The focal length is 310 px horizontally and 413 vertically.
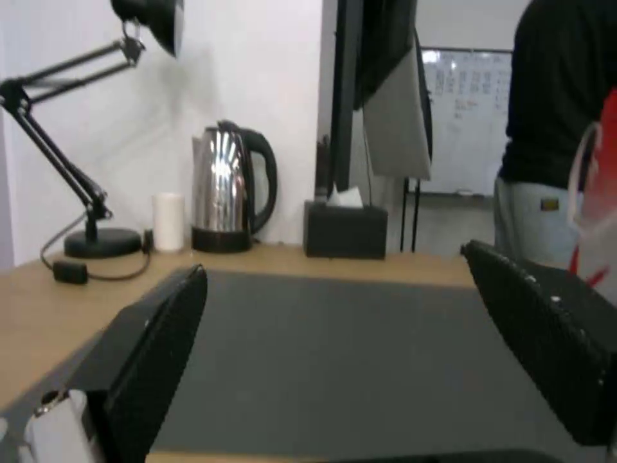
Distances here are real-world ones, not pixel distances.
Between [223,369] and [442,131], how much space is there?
2.716 m

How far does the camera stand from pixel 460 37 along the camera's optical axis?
258.2 centimetres

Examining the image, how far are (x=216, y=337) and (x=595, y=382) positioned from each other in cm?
35.2

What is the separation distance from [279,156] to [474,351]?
1.954 ft

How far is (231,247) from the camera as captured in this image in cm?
72.7

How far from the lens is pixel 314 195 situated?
87.9cm

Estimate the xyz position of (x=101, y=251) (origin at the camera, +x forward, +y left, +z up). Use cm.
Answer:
(61.7, 41.3, -2.5)

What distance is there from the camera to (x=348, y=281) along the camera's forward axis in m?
0.599

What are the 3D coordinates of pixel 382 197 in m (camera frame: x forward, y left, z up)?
(3.055, -0.727, 0.278)

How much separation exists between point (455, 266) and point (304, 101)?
1.599 feet

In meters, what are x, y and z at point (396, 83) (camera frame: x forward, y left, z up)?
(1.702, -0.481, 0.620)

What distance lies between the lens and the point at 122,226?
0.852 m

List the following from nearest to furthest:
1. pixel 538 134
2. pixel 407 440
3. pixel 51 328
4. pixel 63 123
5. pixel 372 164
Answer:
1. pixel 407 440
2. pixel 51 328
3. pixel 63 123
4. pixel 538 134
5. pixel 372 164

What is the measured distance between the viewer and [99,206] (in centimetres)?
65.0

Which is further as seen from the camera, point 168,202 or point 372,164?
point 372,164

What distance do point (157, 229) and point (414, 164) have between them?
1533 millimetres

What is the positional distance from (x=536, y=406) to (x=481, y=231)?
283.5 cm

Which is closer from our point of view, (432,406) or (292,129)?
(432,406)

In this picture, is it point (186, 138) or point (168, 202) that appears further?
point (186, 138)

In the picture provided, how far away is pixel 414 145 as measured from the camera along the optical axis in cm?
176.7

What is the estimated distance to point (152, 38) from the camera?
78.5 centimetres

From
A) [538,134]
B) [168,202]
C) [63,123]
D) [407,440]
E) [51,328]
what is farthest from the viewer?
[538,134]

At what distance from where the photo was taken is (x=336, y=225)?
0.749m
